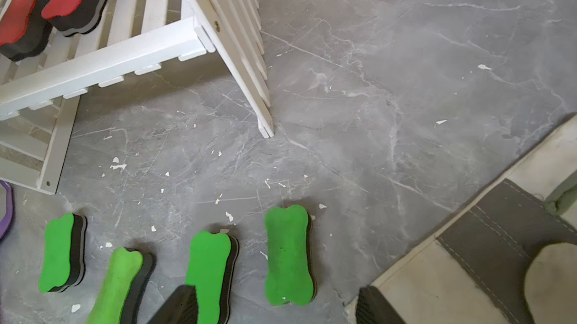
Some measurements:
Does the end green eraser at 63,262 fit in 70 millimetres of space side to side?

Yes

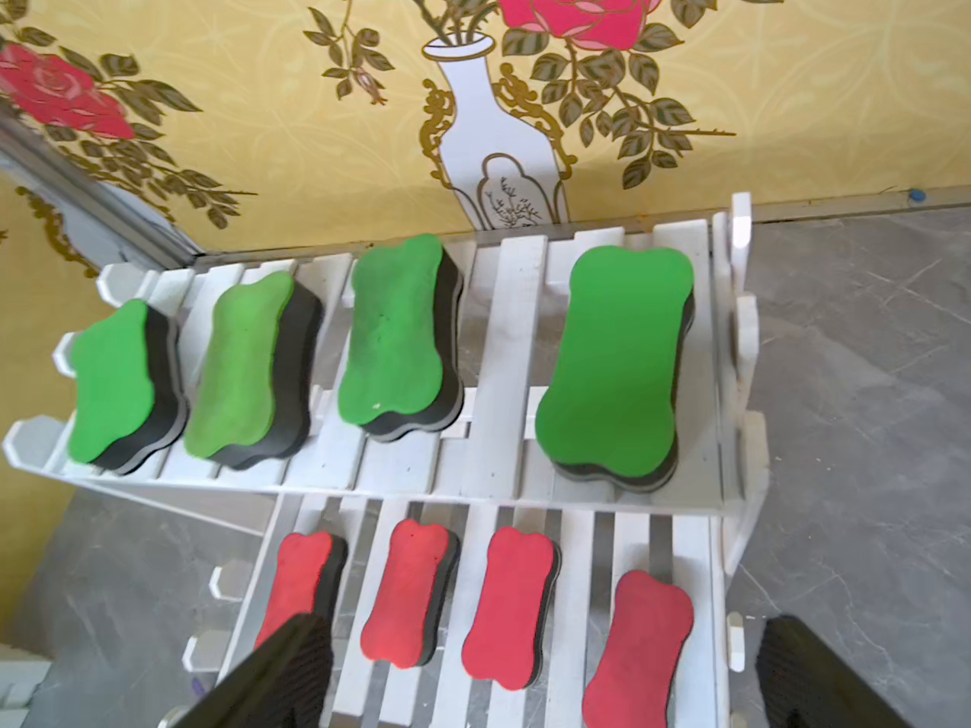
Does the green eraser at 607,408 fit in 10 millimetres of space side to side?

No

